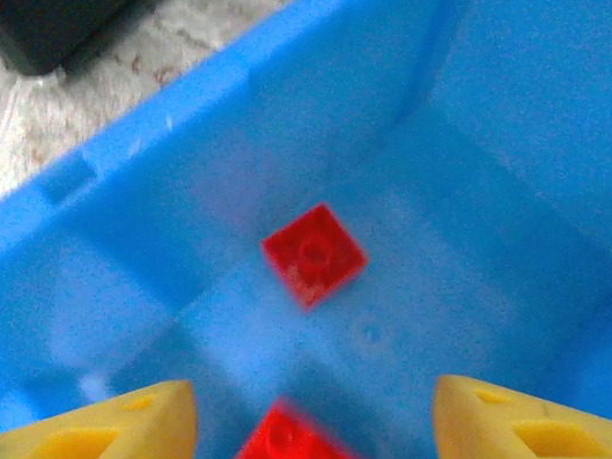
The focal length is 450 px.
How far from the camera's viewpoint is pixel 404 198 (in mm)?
216

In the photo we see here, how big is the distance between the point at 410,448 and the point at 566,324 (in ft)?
0.29

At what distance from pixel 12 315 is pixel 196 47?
18.5 cm

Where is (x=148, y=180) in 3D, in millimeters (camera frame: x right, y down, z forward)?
(-38, -12, 109)

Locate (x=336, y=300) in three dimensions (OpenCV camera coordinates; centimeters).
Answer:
(1.3, 3.1, 19.8)

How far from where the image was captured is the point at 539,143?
19.6 cm

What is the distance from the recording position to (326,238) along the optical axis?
0.606 ft

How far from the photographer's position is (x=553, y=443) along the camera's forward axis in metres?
0.07

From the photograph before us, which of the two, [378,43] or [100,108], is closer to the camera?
[378,43]

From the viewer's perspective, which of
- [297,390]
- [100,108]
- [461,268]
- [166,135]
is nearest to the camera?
[166,135]

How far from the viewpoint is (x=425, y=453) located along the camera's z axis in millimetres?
179

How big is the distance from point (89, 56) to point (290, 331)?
17.3 cm

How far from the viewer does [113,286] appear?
13.4 centimetres

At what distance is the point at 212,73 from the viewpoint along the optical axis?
0.350ft

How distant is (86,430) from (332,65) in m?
0.11

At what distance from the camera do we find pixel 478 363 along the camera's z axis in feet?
0.63

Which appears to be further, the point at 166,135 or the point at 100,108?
the point at 100,108
